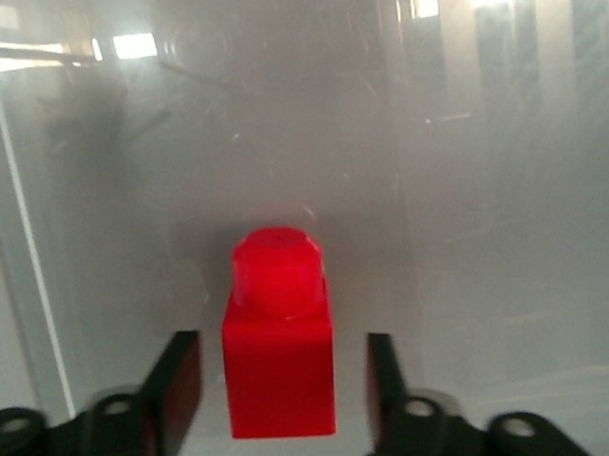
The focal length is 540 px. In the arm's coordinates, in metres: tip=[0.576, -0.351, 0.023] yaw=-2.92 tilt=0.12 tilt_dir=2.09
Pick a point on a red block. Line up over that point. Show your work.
Red block: at (279, 347)
Going straight down, the gripper lands at: (281, 383)
Offset right in the image ~ 0.000 m
Offset up in the image ~ 0.018 m
Image right, in the arm's axes = (cos(yaw), sin(yaw)) = (cos(-2.92), sin(-2.92)) = (-0.976, -0.220)
Image up, in the arm's axes = (-sin(yaw), cos(yaw)) = (0.220, -0.976)
Move = offset right * image right + offset up * image up = 0.000 * (-0.976, -0.220) + 0.018 * (0.220, -0.976) = (0.004, -0.018) m
New position = tip + move = (0.576, -0.351) + (0.004, -0.018) = (0.580, -0.369) m
Distance to move = sqrt(0.004**2 + (-0.018)**2) = 0.018 m
Already lined up (within 0.02 m)? 0.018 < 0.02, so yes
